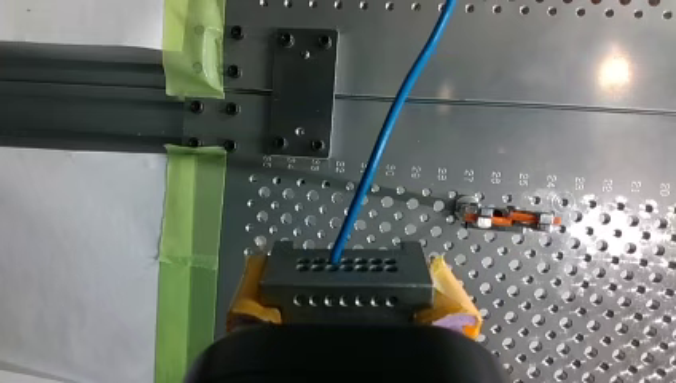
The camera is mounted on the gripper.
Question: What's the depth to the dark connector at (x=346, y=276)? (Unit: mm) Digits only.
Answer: 118

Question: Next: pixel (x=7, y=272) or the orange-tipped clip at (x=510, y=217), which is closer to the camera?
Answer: orange-tipped clip at (x=510, y=217)

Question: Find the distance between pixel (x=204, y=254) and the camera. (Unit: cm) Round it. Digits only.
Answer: 40

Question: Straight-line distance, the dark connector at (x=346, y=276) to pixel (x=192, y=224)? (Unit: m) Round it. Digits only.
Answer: 0.31

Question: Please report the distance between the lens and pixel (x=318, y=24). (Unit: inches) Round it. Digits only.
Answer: 15

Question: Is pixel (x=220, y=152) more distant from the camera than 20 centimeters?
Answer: Yes

